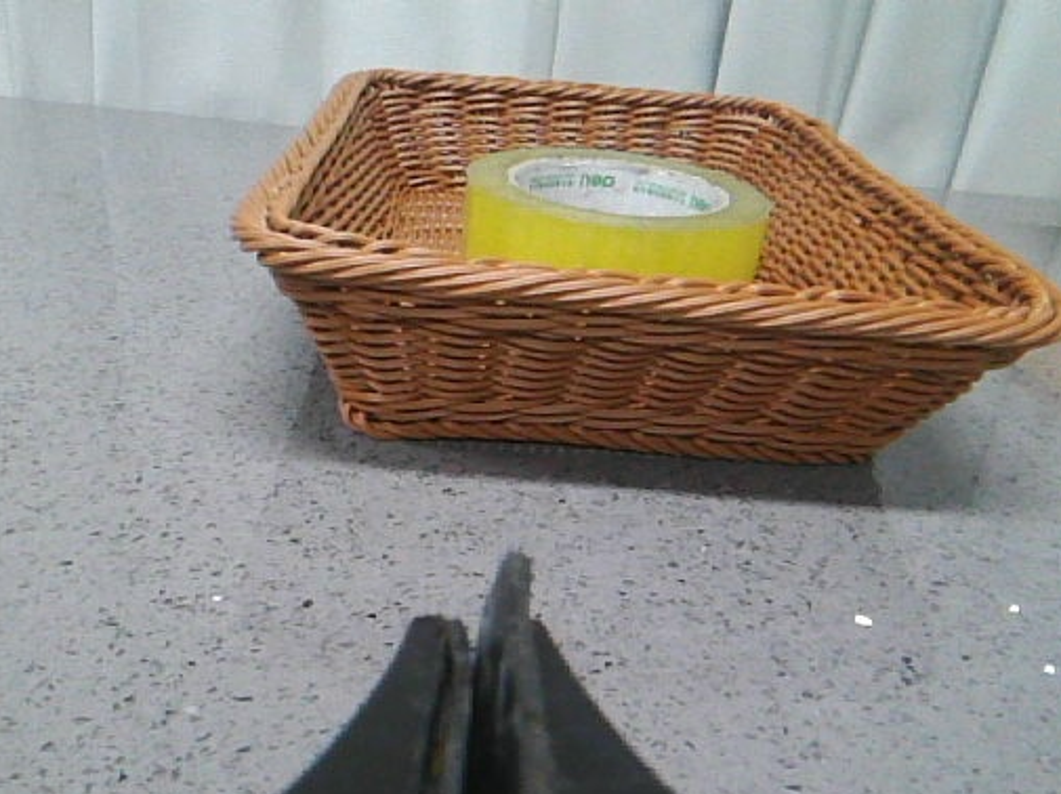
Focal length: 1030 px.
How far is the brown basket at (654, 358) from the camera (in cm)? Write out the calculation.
True size ≈ 23.0 cm
Edge pixels: (245, 246), (1059, 291)
Size in pixels = √((1059 - 245)² + (291 - 246)²) = 815 px
Depth = focal length · true size / size in pixels = 1030 · 23.0 / 815 = 29.1 cm
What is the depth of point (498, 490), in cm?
30.0
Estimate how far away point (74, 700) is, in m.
0.21
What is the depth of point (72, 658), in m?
0.22
